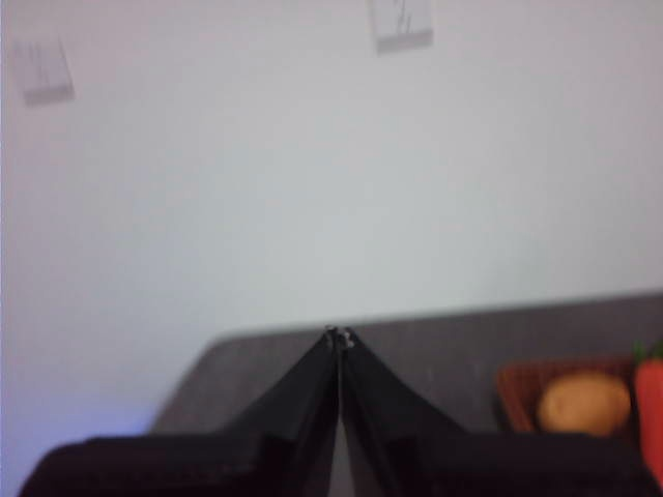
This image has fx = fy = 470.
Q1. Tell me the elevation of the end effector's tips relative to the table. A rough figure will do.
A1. 0.30 meters.

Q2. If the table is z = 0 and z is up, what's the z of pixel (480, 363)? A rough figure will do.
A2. 0.00 meters.

